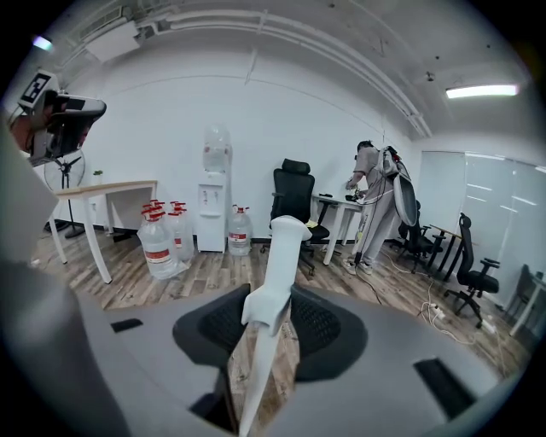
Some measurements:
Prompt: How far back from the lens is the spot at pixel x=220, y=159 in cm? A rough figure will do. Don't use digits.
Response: one hundred thirteen centimetres

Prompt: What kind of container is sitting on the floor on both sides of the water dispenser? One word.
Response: Jugs

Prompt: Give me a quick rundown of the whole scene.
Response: Fisheye view of an office or lab room with white walls and a wood-look floor. A white water dispenser stands against the back wall with large clear bottles on the floor around it, and there are desks and black office chairs to either side. A white and black gripper fills the foreground, and a standing figure is leaning near a desk on the right.

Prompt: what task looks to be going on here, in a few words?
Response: Unclear, no object being handled

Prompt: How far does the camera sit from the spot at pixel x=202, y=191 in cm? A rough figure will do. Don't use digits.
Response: one hundred twelve centimetres

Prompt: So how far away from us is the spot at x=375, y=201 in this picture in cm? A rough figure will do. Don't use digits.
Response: one hundred six centimetres

